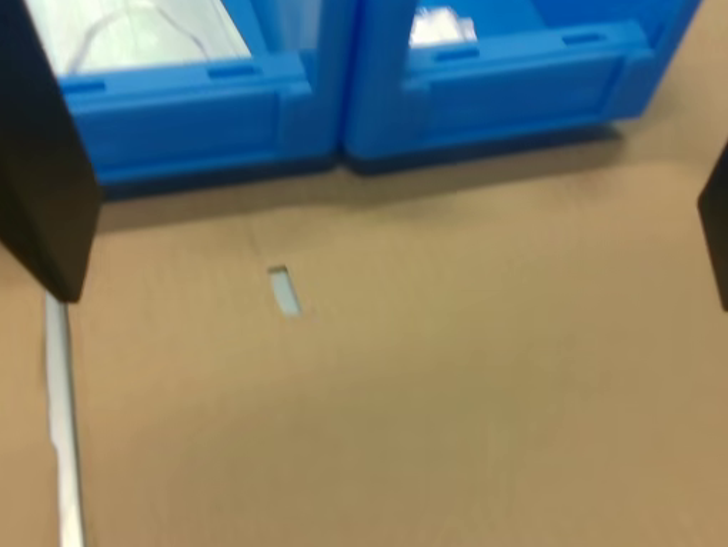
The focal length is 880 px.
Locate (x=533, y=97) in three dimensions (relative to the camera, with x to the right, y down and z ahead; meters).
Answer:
(0.074, -0.077, 0.391)

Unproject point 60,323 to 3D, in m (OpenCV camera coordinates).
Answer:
(-0.112, 0.019, 0.327)

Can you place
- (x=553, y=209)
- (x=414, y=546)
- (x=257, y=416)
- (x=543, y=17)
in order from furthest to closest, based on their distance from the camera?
(x=543, y=17), (x=553, y=209), (x=257, y=416), (x=414, y=546)

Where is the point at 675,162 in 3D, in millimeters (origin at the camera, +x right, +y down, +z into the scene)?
(150, -53, 427)

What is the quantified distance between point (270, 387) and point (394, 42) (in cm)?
13.7

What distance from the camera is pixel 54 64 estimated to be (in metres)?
0.398

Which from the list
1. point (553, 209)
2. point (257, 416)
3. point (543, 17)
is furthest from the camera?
point (543, 17)

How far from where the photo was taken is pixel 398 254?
366 millimetres

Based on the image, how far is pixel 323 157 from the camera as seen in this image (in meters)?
0.411

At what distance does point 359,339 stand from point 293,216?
0.248 ft

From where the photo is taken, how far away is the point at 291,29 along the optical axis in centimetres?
38.3

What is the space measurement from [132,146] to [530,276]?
16.8 centimetres

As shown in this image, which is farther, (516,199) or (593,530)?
(516,199)

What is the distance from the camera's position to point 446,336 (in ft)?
1.097

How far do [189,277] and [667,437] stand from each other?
0.188m

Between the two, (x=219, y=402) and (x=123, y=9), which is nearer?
(x=219, y=402)

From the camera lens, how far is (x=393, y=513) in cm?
27.7

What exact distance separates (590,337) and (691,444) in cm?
5.5

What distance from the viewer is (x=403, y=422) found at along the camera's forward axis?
30.4 centimetres

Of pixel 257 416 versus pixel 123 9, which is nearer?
pixel 257 416

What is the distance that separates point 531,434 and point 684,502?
53mm

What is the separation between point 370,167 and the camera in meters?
0.409

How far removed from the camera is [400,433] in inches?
11.81
